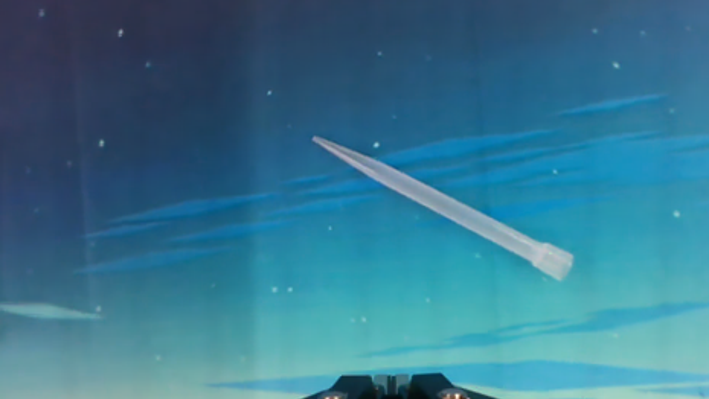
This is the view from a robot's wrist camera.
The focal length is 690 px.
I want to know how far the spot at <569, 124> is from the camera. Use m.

Approximately 0.358 m.

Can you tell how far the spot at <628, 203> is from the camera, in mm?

Approximately 356 mm.

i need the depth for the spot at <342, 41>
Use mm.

Approximately 368 mm.

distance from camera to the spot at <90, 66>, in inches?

Approximately 15.0 in.

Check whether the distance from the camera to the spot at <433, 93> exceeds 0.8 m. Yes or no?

No.

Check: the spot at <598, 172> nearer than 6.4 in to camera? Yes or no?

No.

